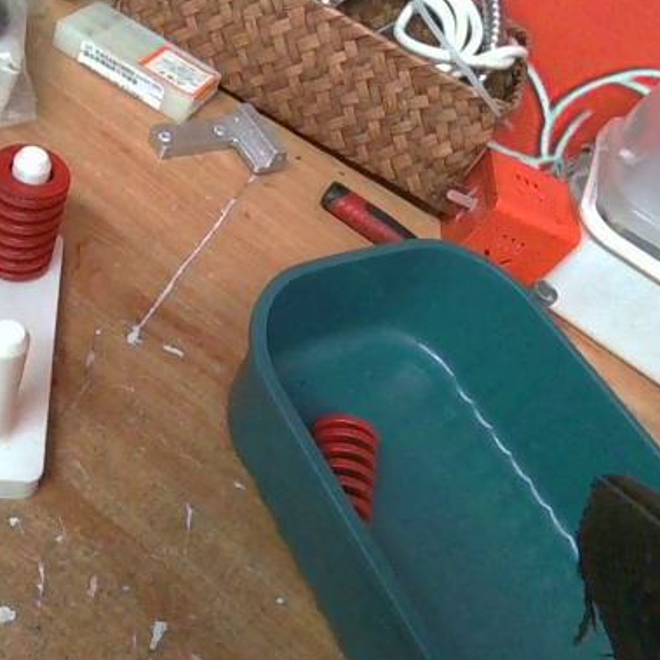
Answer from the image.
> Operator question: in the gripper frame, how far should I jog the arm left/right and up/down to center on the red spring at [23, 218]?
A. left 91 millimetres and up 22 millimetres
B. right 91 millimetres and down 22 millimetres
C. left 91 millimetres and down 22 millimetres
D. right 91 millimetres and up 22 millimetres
C
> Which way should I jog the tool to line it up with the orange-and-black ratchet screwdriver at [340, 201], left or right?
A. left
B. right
B
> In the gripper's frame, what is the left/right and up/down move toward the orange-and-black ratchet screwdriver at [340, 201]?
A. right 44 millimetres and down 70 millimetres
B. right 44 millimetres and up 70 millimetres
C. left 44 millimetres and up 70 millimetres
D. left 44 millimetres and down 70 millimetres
A
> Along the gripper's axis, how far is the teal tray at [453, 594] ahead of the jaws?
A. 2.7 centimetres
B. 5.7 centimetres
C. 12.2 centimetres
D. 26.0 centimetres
C
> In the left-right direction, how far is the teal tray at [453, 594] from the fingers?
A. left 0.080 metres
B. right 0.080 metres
B
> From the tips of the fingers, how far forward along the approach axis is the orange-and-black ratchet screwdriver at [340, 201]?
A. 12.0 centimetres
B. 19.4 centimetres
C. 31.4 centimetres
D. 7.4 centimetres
C
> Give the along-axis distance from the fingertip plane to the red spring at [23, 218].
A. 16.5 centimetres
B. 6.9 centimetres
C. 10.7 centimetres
A
